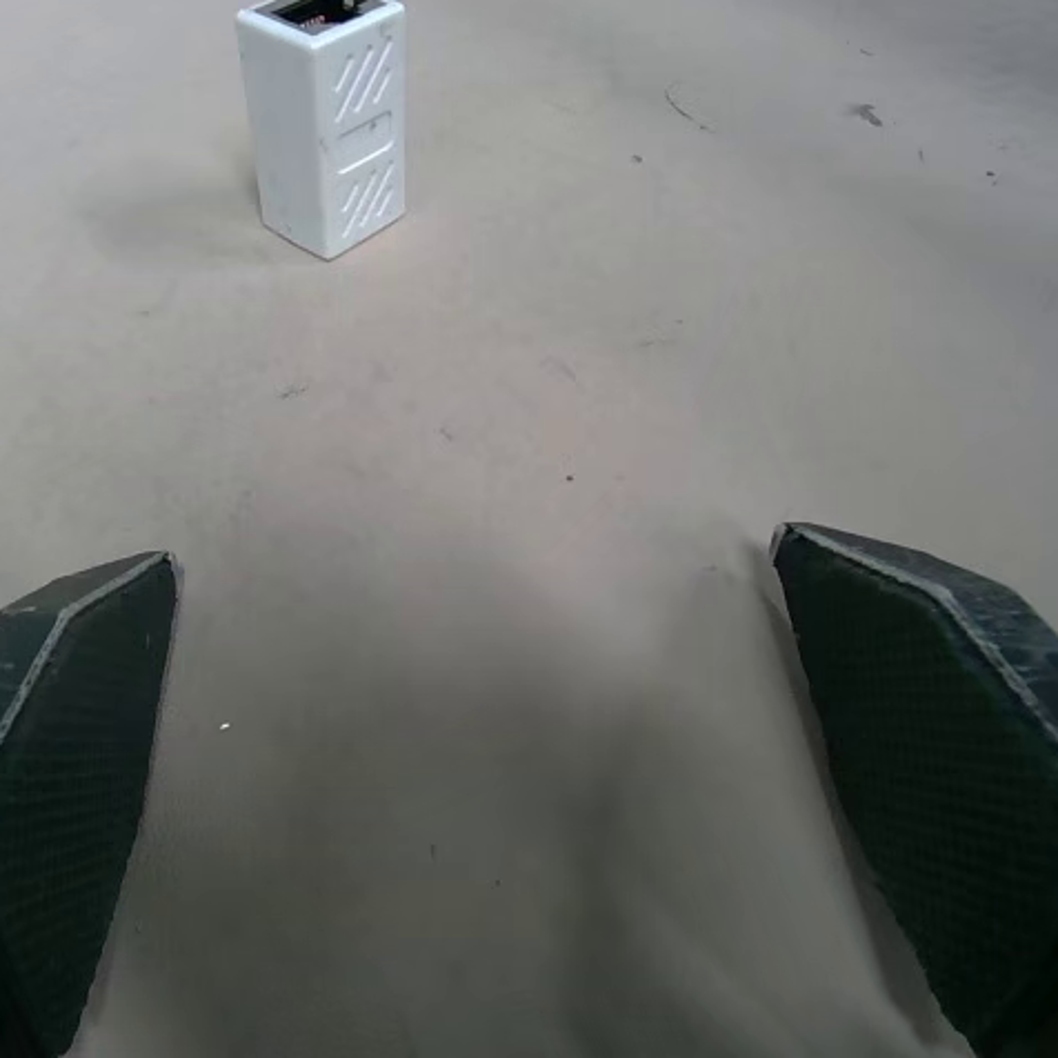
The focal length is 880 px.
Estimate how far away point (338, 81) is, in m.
0.125
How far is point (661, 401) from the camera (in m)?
0.124
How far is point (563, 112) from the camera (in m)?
0.172
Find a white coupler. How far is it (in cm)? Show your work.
Pixel: (325, 123)
Endpoints: (250, 125), (403, 125)
Span in pixels = 403 − 250 = 153 px
Actual span ≈ 2.4 cm
Distance = focal length × actual span ÷ span in pixels = 880 × 2.4 ÷ 153 = 13.8 cm
